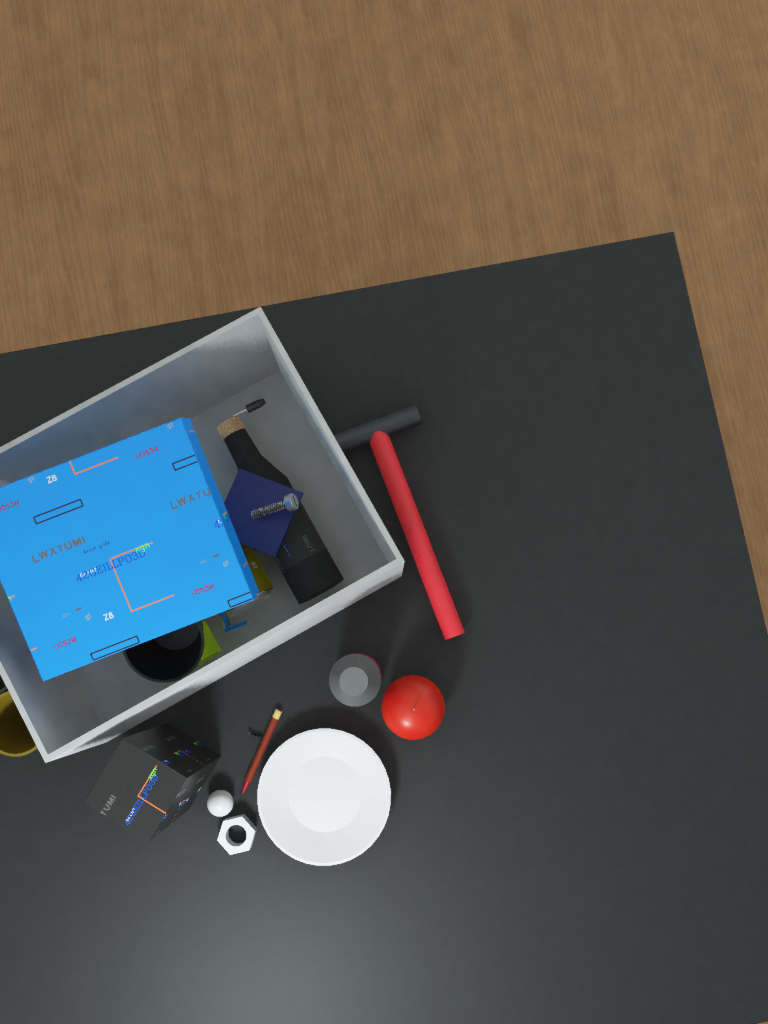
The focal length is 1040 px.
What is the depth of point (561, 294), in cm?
129.3
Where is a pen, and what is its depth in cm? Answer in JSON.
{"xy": [261, 749], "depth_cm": 121.4}
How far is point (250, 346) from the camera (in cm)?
114.2
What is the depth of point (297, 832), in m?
1.201
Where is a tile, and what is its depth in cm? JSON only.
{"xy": [257, 497], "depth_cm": 118.6}
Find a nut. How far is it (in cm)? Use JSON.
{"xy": [228, 842], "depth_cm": 119.2}
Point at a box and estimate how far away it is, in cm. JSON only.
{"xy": [118, 548], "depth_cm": 102.3}
